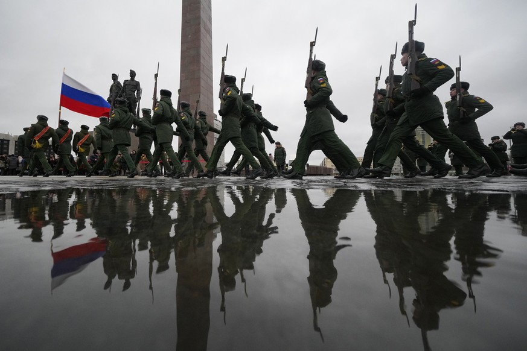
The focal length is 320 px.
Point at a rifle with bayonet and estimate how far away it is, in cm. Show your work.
Position in the image: (412, 53)
Opposite edges: (413, 89), (415, 4)
Span in pixels = √((415 - 413)² + (89 - 4)²) = 85 px
True span ≈ 113.8 cm
Distance = focal length · true span / span in pixels = 320 · 113.8 / 85 = 428.4 cm
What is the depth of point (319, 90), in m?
4.623
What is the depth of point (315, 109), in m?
4.768
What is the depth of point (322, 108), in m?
4.738
